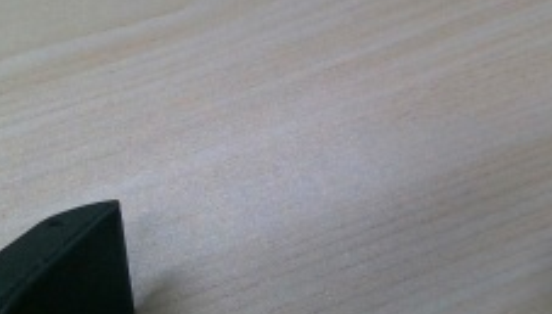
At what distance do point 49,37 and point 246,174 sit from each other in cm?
6.2

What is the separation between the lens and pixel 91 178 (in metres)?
0.12

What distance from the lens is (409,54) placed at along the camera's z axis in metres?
0.12

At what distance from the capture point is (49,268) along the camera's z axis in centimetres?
7.0

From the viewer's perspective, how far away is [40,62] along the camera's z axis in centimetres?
13.3

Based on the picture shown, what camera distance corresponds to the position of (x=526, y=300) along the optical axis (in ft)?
0.32

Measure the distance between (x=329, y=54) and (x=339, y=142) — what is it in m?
0.02

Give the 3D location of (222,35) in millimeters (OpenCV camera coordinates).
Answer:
(-12, -29, 132)

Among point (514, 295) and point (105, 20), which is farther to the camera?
point (105, 20)

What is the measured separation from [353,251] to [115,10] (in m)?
0.09

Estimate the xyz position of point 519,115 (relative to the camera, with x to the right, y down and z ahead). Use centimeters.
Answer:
(5.5, -1.0, 11.6)

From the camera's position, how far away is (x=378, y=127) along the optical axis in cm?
11.7

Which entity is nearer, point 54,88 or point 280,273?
point 280,273

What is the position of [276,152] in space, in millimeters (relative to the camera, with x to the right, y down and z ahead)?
(0, -1, 117)

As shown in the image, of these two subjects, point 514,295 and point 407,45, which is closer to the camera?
point 514,295

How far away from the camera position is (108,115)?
0.12m

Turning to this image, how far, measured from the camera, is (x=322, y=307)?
0.10m

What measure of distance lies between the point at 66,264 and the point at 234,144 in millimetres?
53

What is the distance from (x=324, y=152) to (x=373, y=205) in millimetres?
16

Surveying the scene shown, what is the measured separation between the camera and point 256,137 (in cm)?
11.9
